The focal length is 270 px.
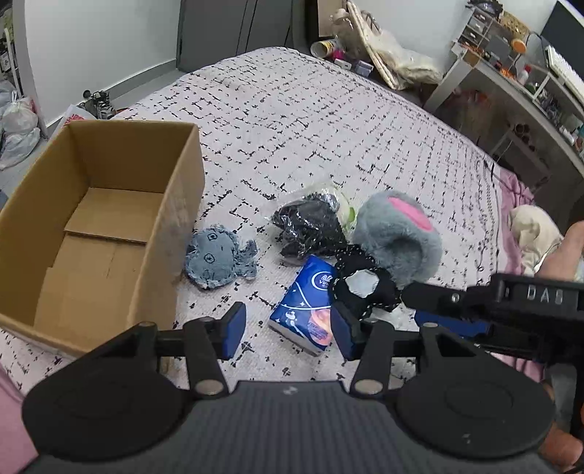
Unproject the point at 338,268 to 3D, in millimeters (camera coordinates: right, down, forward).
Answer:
(41, 22, 226)

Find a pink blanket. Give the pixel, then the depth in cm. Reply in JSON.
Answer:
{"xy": [511, 197], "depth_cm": 48.7}

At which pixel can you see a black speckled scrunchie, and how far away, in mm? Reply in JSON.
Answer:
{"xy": [360, 288], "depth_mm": 203}

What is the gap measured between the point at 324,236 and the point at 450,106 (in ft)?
2.852

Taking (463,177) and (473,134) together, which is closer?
(463,177)

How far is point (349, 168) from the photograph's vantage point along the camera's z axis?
0.357 meters

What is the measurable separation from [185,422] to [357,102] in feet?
1.926

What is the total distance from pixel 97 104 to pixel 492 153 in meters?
1.663

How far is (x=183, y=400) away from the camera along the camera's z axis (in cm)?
5.3

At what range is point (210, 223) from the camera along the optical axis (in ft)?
0.902

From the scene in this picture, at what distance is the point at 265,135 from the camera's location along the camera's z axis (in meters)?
0.363

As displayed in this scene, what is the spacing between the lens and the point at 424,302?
0.152 meters

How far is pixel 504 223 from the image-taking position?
41.6 centimetres

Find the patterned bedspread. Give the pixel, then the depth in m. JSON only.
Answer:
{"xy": [329, 128], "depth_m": 0.407}

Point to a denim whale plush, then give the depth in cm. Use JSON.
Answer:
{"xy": [215, 259], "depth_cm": 23.4}

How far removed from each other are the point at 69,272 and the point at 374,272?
0.286 metres

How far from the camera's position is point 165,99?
368 mm

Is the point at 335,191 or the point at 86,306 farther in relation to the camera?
the point at 335,191

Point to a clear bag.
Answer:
(310,230)

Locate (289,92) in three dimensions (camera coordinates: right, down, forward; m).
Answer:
(0.001, -0.287, 0.461)

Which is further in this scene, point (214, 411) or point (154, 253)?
point (154, 253)

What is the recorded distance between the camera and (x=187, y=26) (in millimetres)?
1106

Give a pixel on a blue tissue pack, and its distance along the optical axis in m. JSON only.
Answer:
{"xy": [303, 314], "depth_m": 0.208}
